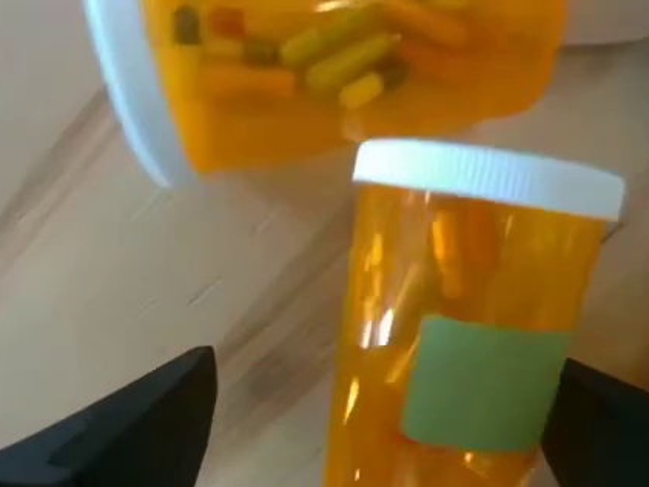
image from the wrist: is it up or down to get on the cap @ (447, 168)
Up.
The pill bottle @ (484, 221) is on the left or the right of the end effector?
Right.
